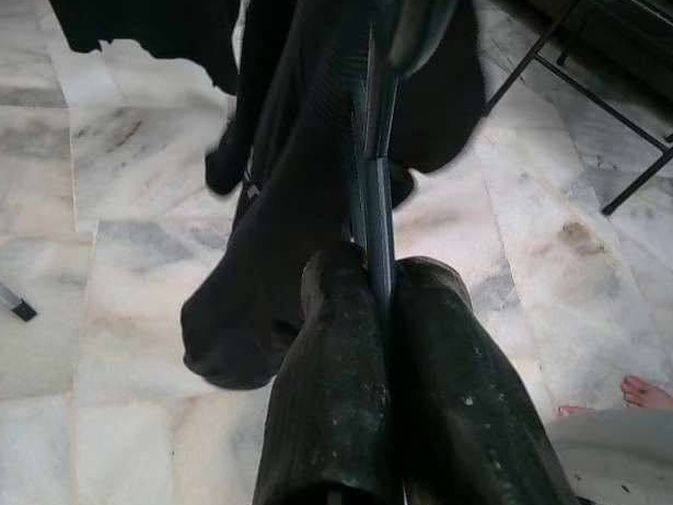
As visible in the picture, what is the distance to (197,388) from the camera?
78.9 centimetres

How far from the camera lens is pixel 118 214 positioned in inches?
36.15

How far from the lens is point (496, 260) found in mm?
1024

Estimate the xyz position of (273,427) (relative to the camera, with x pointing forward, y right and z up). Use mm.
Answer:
(58, -8, -23)

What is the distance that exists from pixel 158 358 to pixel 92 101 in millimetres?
654

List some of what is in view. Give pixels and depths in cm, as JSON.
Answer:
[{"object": "marble floor", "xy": [112, 150], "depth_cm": 98.9}]

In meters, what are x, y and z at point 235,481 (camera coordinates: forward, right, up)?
(0.739, -0.167, -0.382)

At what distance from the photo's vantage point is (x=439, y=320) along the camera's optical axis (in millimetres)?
65

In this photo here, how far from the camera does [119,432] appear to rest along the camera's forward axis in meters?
0.738

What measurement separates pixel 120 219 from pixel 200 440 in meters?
0.470

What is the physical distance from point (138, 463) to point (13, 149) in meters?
0.715

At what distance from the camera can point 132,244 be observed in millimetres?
892

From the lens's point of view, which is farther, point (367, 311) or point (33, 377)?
point (33, 377)

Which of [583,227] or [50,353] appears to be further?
[583,227]

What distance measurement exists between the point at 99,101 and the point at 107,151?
0.521 ft

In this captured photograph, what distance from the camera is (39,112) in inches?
39.81

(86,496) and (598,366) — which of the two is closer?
(86,496)

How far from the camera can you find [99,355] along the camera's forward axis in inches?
30.96
